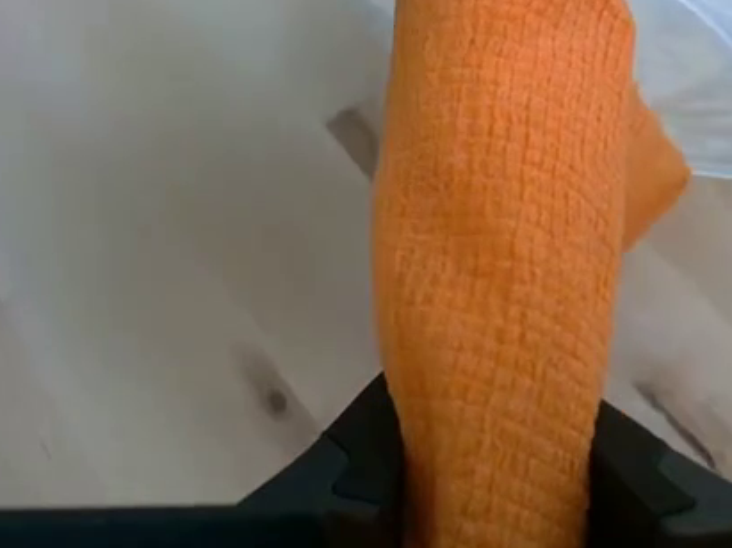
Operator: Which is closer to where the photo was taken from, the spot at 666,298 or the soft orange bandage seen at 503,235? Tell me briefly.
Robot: The soft orange bandage seen at 503,235.
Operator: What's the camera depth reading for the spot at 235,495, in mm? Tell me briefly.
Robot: Depth: 125 mm.
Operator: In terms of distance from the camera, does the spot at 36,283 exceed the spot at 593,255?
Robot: yes
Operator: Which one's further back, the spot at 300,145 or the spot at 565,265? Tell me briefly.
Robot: That would be the spot at 300,145.
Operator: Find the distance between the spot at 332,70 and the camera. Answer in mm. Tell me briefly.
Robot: Approximately 160 mm.
